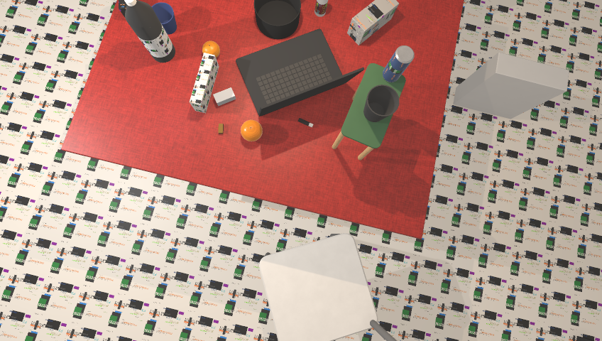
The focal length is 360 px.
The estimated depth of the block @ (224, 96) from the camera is 4 ft.
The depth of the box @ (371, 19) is 4 ft.
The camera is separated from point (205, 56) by 4 ft.
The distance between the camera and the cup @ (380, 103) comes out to 4 ft.
